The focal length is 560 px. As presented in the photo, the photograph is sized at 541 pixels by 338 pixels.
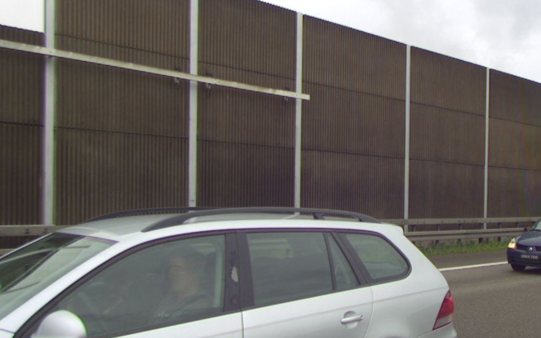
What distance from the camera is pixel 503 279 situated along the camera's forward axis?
10837 millimetres

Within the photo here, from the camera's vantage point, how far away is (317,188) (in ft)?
56.9

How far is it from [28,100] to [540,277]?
11.6 metres

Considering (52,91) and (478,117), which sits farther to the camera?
(478,117)

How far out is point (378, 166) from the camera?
61.9 ft

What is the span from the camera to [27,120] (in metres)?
12.8

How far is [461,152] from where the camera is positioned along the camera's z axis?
2153 cm

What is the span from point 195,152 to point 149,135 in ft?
4.44

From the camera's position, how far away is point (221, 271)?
13.0ft

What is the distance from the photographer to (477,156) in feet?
72.7

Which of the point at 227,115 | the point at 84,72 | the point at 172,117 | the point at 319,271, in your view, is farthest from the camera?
the point at 227,115

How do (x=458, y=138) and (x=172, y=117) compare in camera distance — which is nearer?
(x=172, y=117)

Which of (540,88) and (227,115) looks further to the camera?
(540,88)

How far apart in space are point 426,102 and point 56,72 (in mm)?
12778

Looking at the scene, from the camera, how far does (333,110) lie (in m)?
17.8

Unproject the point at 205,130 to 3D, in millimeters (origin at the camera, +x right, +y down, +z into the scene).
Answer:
(-1701, -985, 15234)

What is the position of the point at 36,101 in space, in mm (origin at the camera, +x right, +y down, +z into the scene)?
(-5086, -1396, 12928)

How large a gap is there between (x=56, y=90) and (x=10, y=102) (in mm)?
1011

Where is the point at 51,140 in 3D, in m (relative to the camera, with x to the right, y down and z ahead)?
(-4.86, -0.60, 13.13)

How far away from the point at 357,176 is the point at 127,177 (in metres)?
7.67

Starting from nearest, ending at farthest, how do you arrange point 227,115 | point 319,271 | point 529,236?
point 319,271, point 529,236, point 227,115

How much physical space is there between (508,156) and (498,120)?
1623 mm

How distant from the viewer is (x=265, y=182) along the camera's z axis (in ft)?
53.0
